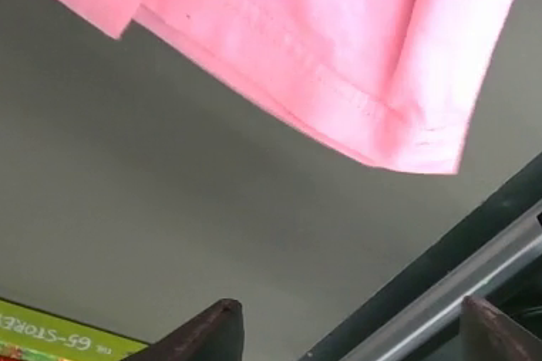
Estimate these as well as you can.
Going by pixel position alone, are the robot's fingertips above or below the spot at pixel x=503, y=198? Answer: below
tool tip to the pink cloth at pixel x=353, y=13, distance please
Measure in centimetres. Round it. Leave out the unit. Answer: 10
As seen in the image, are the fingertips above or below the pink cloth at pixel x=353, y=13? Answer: below
